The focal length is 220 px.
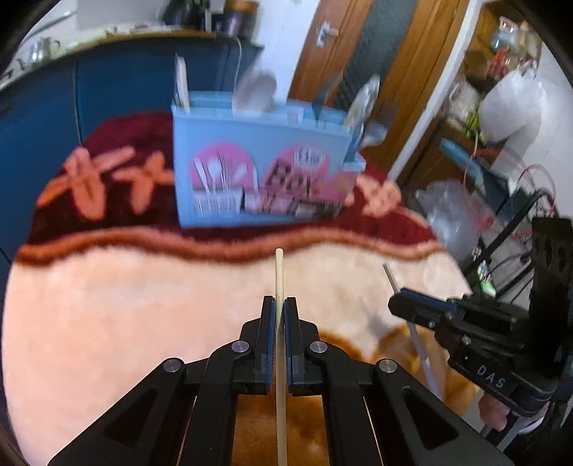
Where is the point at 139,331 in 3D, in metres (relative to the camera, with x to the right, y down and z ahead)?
(-0.099, 0.060, 0.122)

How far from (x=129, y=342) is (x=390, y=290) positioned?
0.235 m

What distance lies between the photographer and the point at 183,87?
13.8 centimetres

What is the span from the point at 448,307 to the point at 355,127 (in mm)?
205

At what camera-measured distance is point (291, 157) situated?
0.170m

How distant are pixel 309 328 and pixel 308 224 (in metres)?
0.155

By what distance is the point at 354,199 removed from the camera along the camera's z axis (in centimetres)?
32.3

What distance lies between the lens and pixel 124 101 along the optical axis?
461 millimetres

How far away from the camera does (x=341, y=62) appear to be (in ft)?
3.137

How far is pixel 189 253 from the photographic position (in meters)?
0.173

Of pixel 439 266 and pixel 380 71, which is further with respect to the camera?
pixel 380 71

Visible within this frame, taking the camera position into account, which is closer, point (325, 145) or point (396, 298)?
point (396, 298)

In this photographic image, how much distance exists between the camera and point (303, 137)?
0.516 ft

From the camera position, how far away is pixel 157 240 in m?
0.172

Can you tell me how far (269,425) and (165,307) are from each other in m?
0.109

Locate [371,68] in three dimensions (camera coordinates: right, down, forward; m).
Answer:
(0.546, -1.072, 0.936)

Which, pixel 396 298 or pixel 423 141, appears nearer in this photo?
pixel 396 298

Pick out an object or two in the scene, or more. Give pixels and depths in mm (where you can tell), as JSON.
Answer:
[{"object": "wooden chopstick", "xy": [278, 276]}, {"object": "box", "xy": [258, 168], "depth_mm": 169}, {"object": "blanket", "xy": [107, 305], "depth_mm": 123}]
